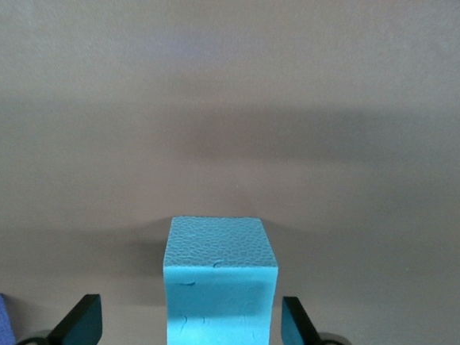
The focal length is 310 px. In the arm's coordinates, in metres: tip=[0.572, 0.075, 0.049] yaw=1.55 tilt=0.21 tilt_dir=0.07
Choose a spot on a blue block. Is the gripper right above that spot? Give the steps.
Blue block: pixel (219, 289)
Spot straight below the gripper: (194, 303)
Gap right in the image ≈ 0.013 m
Gap up in the image ≈ 0.010 m
Image right, in the arm's axes = (cos(yaw), sin(yaw)) = (cos(1.55), sin(1.55)) = (0.021, 1.000)
Image up, in the arm's axes = (-sin(yaw), cos(yaw)) = (-1.000, 0.021)
Move = gap right × image right + gap up × image up = 0.013 × (0.021, 1.000) + 0.010 × (-1.000, 0.021) = (-0.010, 0.013) m
New position = tip + move = (0.572, 0.075) + (-0.010, 0.013) = (0.562, 0.088) m
Length of the move = √((-0.010)² + 0.013²) = 0.016 m
Lined up (within 0.02 m)? 0.016 < 0.02, so yes
